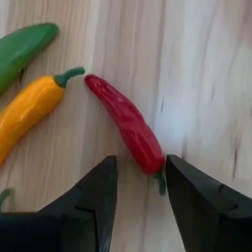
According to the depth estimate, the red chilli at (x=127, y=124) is one hundred two millimetres from the camera.
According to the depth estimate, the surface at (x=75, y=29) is one hundred twelve millimetres from the camera.
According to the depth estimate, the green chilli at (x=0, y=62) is ninety-eight millimetres from the camera.
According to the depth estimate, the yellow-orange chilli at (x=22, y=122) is ninety-seven millimetres from the camera.
